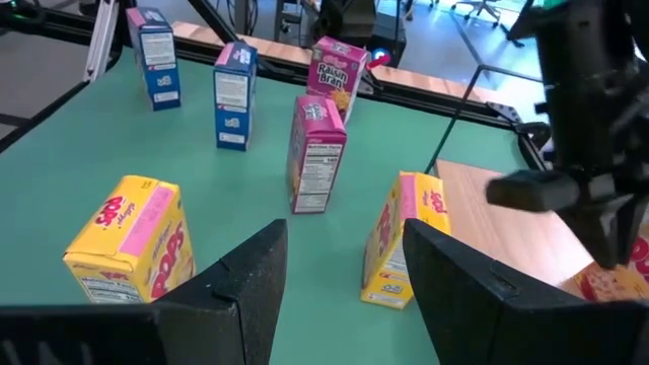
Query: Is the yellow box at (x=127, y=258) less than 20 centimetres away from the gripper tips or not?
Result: Yes
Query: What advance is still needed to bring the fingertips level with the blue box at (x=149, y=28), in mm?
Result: About 367 millimetres along the axis.
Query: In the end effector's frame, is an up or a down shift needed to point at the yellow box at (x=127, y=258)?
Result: Shift down.
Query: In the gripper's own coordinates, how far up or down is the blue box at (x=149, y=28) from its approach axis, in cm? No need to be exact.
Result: Go 9 centimetres up.
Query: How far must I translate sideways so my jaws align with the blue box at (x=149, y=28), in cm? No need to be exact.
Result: 24 centimetres left, more or less.
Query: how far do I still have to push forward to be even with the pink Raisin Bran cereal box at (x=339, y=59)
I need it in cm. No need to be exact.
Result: Estimated 41 centimetres.
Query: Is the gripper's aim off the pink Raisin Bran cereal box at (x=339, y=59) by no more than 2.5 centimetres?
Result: No
